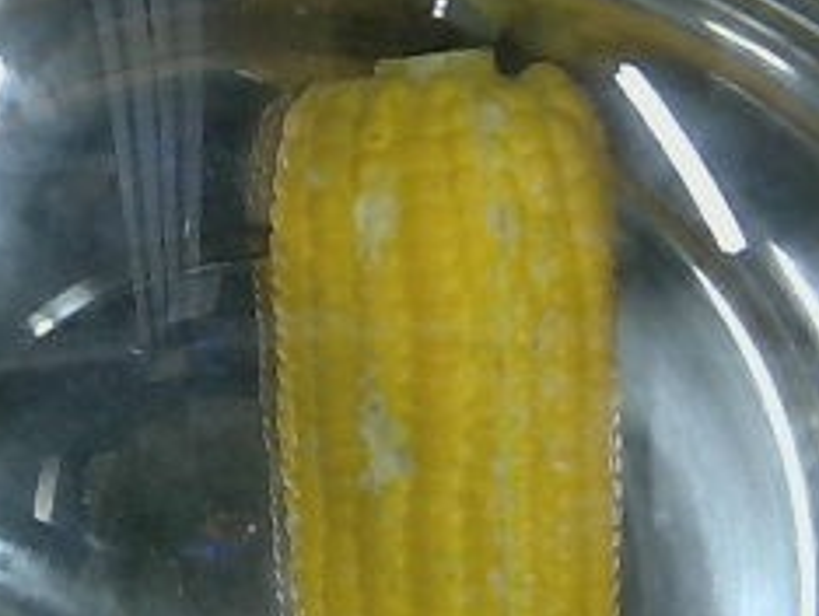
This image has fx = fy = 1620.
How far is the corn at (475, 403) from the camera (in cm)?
24.5
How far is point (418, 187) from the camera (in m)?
0.228
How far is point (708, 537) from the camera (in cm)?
27.8
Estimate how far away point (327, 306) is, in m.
0.235
